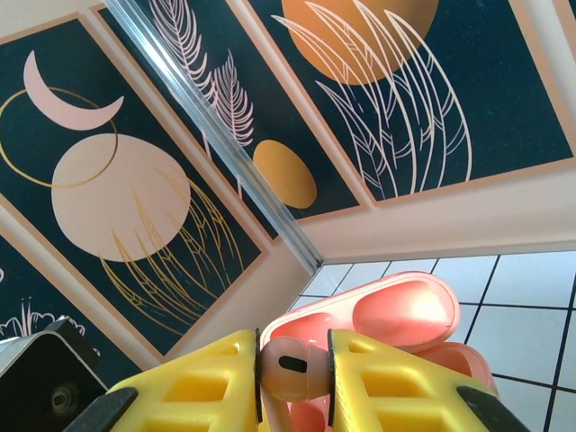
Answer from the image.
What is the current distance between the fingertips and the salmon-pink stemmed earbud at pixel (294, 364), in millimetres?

10 mm

